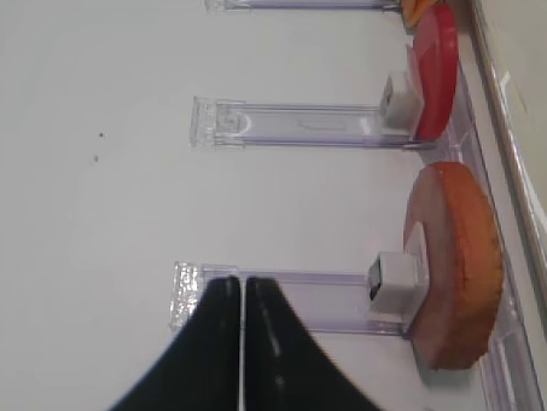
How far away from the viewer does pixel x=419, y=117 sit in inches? Roughly 14.5 in from the viewpoint.
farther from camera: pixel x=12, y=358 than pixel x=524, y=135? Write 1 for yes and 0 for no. 0
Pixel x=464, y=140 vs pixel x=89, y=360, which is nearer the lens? Pixel x=89, y=360, I think.
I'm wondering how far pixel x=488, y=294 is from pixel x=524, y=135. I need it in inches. My estimate is 7.0 in.
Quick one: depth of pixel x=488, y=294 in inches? 10.0 in, roughly.
